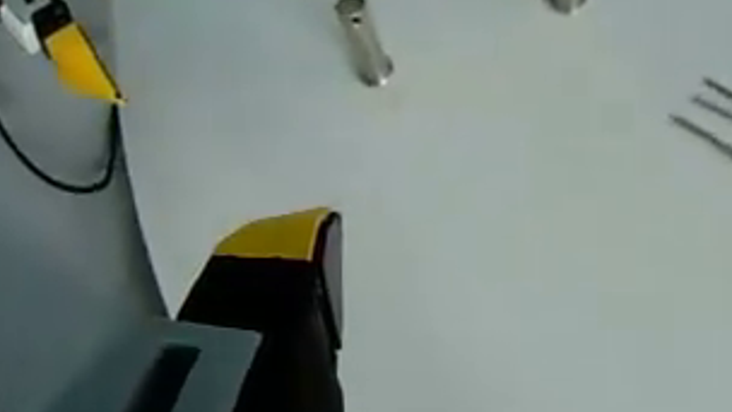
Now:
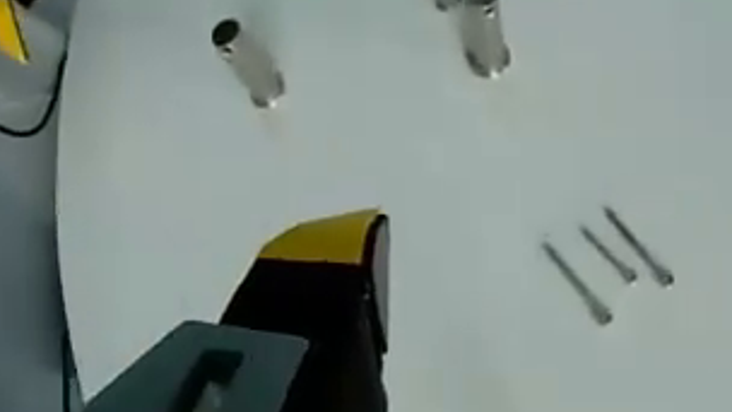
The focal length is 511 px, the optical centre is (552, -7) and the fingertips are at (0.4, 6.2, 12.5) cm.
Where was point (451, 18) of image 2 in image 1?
out of view
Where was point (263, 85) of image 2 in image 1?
[376, 65]
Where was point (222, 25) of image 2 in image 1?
[344, 0]
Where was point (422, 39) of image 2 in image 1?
out of view
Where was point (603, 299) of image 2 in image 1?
out of view
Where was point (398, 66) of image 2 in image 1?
[491, 20]
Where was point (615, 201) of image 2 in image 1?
[710, 72]
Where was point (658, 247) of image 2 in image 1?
out of view
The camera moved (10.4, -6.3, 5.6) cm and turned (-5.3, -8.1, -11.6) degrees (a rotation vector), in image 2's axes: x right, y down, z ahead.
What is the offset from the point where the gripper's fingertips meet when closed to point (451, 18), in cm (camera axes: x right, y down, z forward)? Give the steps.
In image 1: out of view, so can't triangulate
Depth ≈ 33.1 cm
Right of the camera = (x - centre x) * depth / focal length = (451 - 552) * 33.1 / 511 = -6.5 cm
Down from the camera = (y - centre y) * depth / focal length = (18 - (-7)) * 33.1 / 511 = 1.6 cm
From the fingertips = (right, down, depth) - fingertips = (-6.5, 1.6, 33.1) - (0.4, 6.2, 12.5) = (-6.9, -4.6, 20.6) cm
Between the fingers? no
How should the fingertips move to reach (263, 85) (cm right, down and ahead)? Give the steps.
In image 1: (376, 65)
Lens distortion: too large to triangulate
Depth ≈ 26.8 cm
Right of the camera ≈ -17.3 cm
Down from the camera ≈ 5.5 cm
From the fingertips = (right, down, depth) - fingertips = (-17.3, 5.5, 26.8) - (0.4, 6.2, 12.5) = (-17.7, -0.7, 14.3) cm
Between the fingers? no
